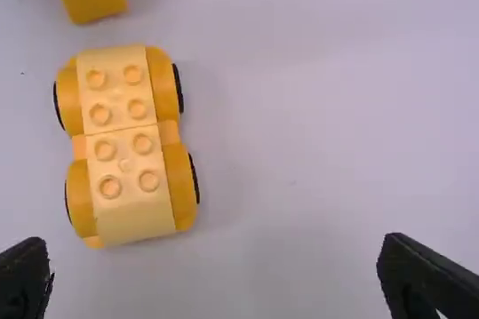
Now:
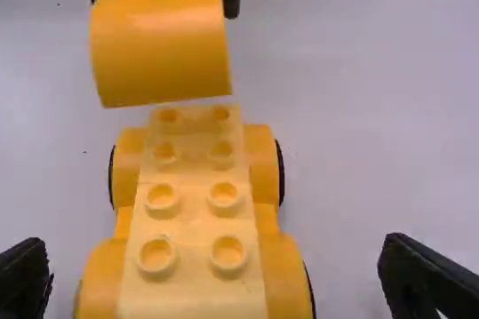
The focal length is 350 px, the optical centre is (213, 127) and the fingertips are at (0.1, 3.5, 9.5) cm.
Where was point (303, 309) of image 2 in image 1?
[189, 185]
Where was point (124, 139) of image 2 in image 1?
[62, 78]
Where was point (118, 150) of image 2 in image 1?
[59, 87]
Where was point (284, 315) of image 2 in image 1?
[180, 193]
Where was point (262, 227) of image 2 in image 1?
[168, 143]
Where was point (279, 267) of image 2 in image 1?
[176, 163]
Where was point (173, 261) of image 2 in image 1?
[118, 189]
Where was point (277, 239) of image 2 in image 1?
[176, 146]
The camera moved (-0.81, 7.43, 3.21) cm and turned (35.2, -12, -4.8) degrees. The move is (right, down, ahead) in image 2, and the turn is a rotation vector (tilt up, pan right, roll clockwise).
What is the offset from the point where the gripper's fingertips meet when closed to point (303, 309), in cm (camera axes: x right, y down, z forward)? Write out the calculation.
In image 1: (189, 185)
Lens distortion: small
Corrected for the turn = (189, 185) rotated by (-35.2, 12, 4.8) degrees = (252, 475)
Disparity in y = 475 - 309 = 166 px
Pixels from centre = 475 - 127 = 348 px
Depth = (focal length · move down - pixels from centre · move ahead) / disparity = (350 · 7.43 - 348 · 3.21) / 166 = (2600.5 - 1117.08) / 166 = 1483.42 / 166 = 8.9 cm
Right of the camera = (x - centre x) · depth / focal length = (303 - 213) · 8.9 / 350 = 2.3 cm
Down from the camera = (y - centre y) · depth / focal length = (309 - 127) · 8.9 / 350 = 4.6 cm
Offset = (right, down, depth) - fingertips = (2.3, 4.6, 8.9) - (0.1, 3.5, 9.5) = (2.2, 1.1, -0.6) cm
Between the fingers? maybe
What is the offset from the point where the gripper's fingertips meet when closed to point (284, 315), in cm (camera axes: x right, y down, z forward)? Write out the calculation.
In image 1: (180, 193)
Lens distortion: small
Corrected for the turn = (180, 193) rotated by (-35.2, 12, 4.8) degrees = (238, 487)
Disparity in y = 487 - 315 = 172 px
Pixels from centre = 487 - 127 = 360 px
Depth = (focal length · move down - pixels from centre · move ahead) / disparity = (350 · 7.43 - 360 · 3.21) / 172 = (2600.5 - 1155.6) / 172 = 1444.9 / 172 = 8.4 cm
Right of the camera = (x - centre x) · depth / focal length = (284 - 213) · 8.4 / 350 = 1.7 cm
Down from the camera = (y - centre y) · depth / focal length = (315 - 127) · 8.4 / 350 = 4.5 cm
Offset = (right, down, depth) - fingertips = (1.7, 4.5, 8.4) - (0.1, 3.5, 9.5) = (1.6, 1.0, -1.1) cm
Between the fingers? yes
